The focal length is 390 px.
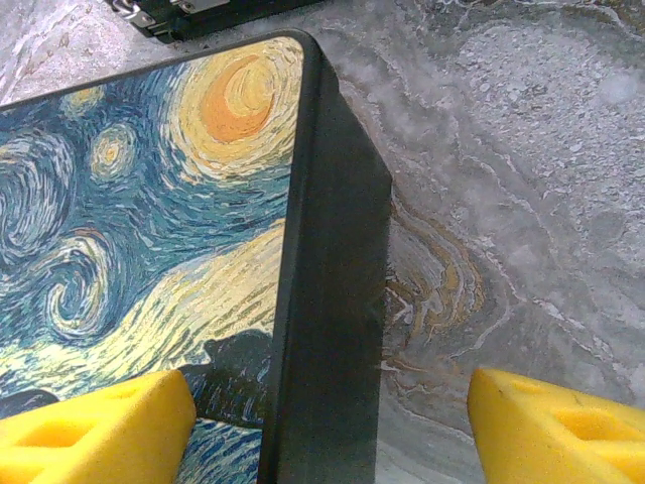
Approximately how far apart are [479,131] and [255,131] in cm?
10.4

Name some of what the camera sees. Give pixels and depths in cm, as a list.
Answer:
- marble table [484, 151]: 16.3 cm

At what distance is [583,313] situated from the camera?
135mm

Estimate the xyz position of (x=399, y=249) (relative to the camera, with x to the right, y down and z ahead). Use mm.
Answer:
(32, 3, 168)

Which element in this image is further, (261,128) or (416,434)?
(416,434)

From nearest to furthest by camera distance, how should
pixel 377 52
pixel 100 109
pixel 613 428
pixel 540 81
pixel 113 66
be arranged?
1. pixel 613 428
2. pixel 100 109
3. pixel 540 81
4. pixel 377 52
5. pixel 113 66

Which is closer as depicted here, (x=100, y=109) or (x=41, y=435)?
(x=41, y=435)

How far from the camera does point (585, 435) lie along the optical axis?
7.2 cm

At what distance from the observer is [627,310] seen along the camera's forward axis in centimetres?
13.0

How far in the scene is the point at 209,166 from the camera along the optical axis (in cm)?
11.0

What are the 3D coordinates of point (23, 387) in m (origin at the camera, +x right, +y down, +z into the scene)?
(-0.090, 0.044, 0.117)

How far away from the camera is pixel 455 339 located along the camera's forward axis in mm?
150

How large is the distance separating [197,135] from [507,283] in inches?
4.74

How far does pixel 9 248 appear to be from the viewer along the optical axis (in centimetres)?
13.5

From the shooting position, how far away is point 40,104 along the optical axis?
148 mm

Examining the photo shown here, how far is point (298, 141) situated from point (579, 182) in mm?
111

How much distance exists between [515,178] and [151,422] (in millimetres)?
148

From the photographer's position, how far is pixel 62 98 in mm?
143
